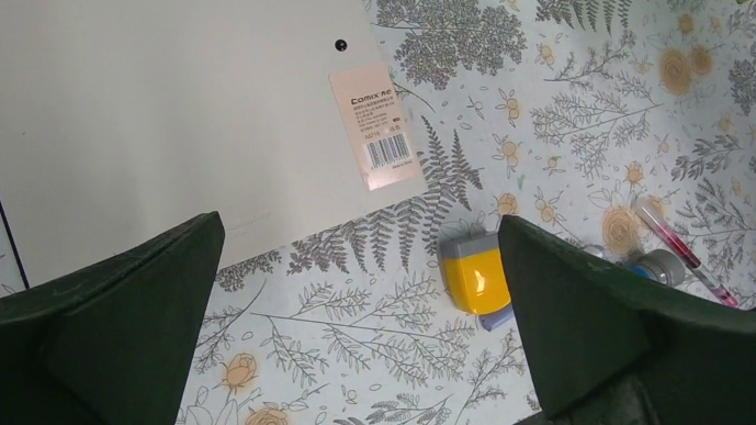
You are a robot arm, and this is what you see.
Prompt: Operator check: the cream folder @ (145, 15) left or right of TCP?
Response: left

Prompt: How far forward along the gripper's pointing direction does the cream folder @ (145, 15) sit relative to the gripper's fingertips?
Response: approx. 16.8 centimetres

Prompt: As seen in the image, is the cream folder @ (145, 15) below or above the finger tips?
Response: above

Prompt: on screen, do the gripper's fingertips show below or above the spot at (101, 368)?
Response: above

